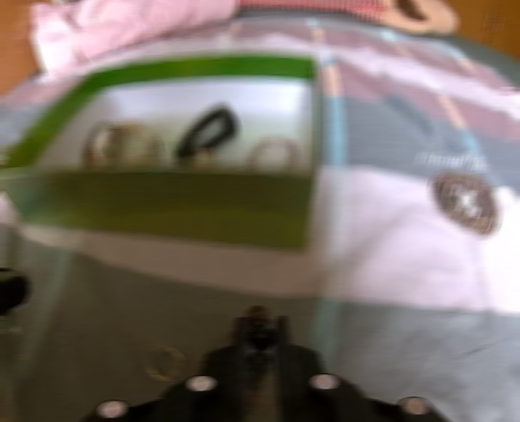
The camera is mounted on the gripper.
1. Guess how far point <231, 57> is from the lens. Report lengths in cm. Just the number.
29.3
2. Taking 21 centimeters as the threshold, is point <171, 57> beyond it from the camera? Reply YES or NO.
YES
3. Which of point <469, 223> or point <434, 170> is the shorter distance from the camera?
point <469, 223>
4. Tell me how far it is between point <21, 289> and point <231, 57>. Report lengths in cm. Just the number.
29.0
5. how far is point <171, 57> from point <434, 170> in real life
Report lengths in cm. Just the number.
31.1
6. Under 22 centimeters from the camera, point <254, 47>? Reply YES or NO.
NO
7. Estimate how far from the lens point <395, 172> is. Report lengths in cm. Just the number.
26.1
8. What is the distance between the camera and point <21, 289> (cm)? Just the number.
13.4
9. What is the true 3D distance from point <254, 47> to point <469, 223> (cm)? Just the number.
47.2
